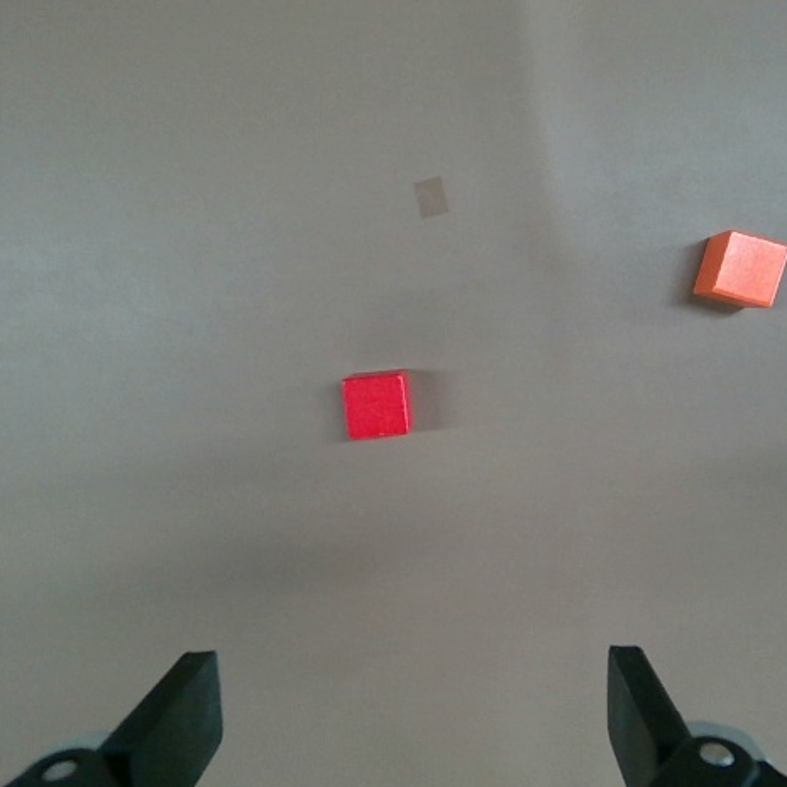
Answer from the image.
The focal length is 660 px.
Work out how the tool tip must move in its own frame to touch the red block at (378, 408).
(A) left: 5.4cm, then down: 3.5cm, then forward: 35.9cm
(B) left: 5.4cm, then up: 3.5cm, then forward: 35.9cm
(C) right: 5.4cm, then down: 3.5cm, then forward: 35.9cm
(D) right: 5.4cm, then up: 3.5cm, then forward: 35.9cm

(B) left: 5.4cm, then up: 3.5cm, then forward: 35.9cm

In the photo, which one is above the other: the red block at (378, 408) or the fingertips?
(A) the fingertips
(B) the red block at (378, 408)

(B) the red block at (378, 408)

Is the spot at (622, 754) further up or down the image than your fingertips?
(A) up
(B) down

(B) down

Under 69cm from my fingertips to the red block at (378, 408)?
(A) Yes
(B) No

(A) Yes

